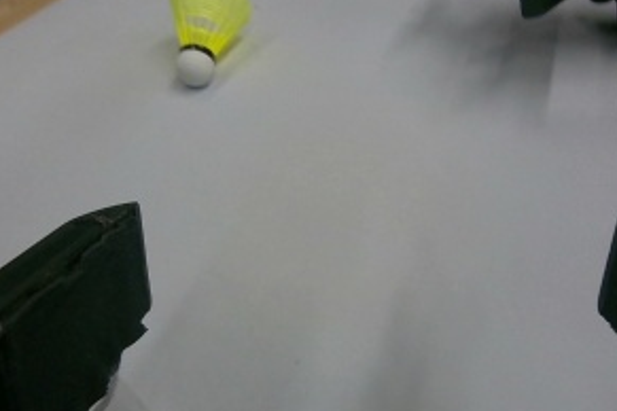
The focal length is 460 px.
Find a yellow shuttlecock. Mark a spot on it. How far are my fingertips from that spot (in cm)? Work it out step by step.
Where the fingertips would meet: at (370, 236), depth ≈ 11.4 cm
Yellow shuttlecock: at (210, 1), depth ≈ 33.7 cm
Forward = object depth - fingertip depth = 33.7 - 11.4 = 22.3 cm
Right of the fingertips ≈ -9.8 cm
Down from the fingertips ≈ -15.8 cm
Distance = sqrt(forward^2 + right^2 + down^2) = sqrt(22.3^2 + (-9.8)^2 + (-15.8)^2) = 29.0 cm
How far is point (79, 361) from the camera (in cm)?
6.8
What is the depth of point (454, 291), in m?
0.23
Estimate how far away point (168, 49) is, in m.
0.38
